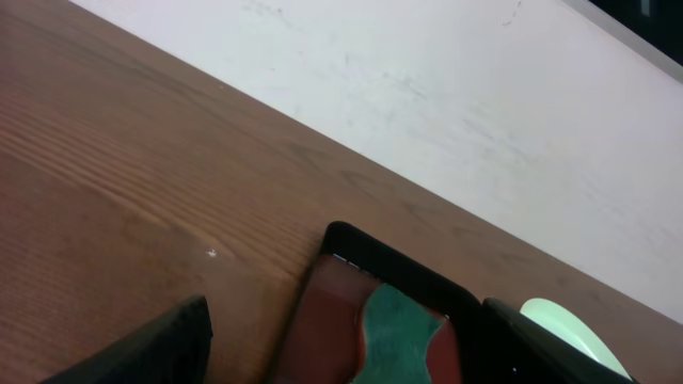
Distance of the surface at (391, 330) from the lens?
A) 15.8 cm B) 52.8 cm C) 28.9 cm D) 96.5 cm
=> C) 28.9 cm
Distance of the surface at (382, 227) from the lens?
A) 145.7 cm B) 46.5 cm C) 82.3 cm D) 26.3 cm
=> B) 46.5 cm
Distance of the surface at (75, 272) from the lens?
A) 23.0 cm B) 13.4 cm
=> A) 23.0 cm
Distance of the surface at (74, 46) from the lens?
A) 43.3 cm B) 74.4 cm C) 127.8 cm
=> A) 43.3 cm
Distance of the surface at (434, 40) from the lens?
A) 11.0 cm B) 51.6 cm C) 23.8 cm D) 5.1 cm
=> B) 51.6 cm
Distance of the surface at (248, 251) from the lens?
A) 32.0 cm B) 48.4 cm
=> A) 32.0 cm
